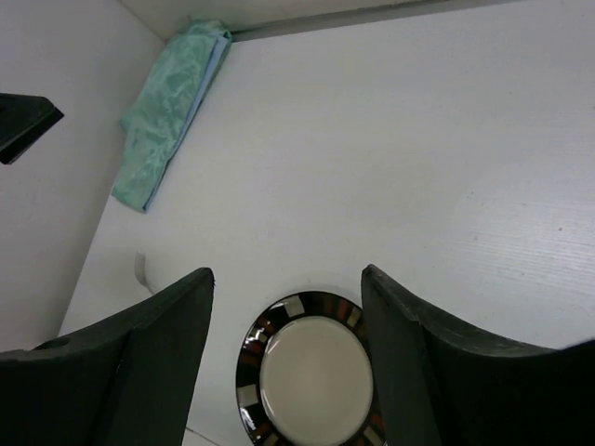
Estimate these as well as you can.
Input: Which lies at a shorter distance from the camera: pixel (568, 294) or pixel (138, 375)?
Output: pixel (138, 375)
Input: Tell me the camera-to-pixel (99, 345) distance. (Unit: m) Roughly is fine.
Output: 0.07 meters
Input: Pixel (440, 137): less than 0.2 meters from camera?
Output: no
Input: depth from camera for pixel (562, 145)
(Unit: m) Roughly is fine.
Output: 0.42 meters
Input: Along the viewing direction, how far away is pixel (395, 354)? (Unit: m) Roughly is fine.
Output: 0.10 meters
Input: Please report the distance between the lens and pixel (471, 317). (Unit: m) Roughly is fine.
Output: 0.41 meters
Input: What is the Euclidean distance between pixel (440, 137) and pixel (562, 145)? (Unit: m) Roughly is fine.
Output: 0.14 meters
